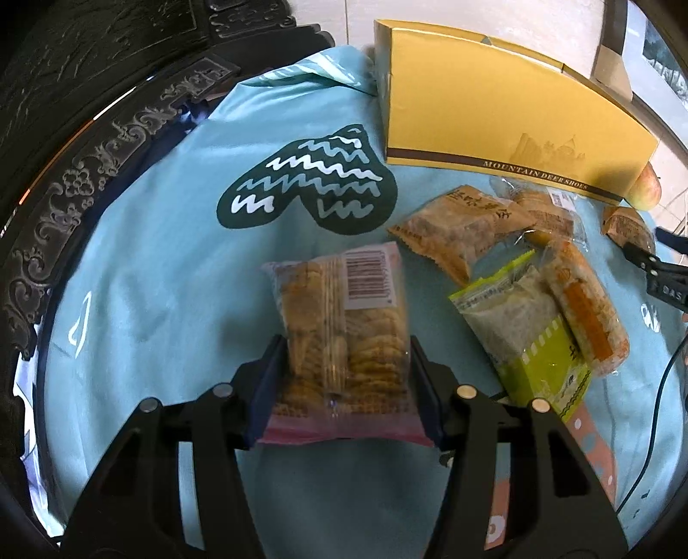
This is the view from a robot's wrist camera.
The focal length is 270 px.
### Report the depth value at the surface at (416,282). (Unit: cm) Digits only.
15.3

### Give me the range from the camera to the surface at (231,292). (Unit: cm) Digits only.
15.6

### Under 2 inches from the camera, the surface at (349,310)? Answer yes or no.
No

